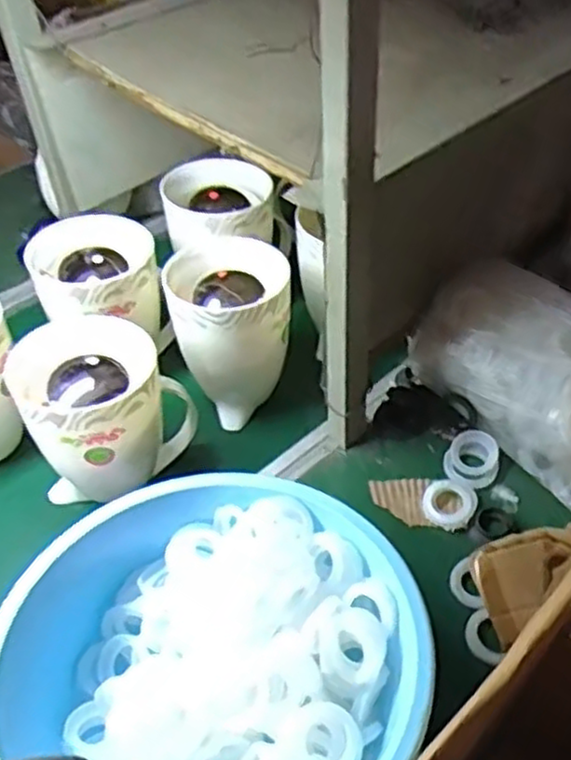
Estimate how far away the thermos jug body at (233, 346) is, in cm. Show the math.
Edges: (227, 236), (227, 431)
Real span ≈ 25.2 cm
Span in the image = 431 − 236 = 195 px
Focal length ≈ 750 px
Depth = focal length × real span ÷ span in the image = 750 × 25.2 ÷ 195 = 96.9 cm
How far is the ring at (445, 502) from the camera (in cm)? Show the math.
Edges: (420, 504), (478, 504)
Real span ≈ 6.9 cm
Span in the image = 478 − 420 = 58 px
Depth = focal length × real span ÷ span in the image = 750 × 6.9 ÷ 58 = 89.2 cm
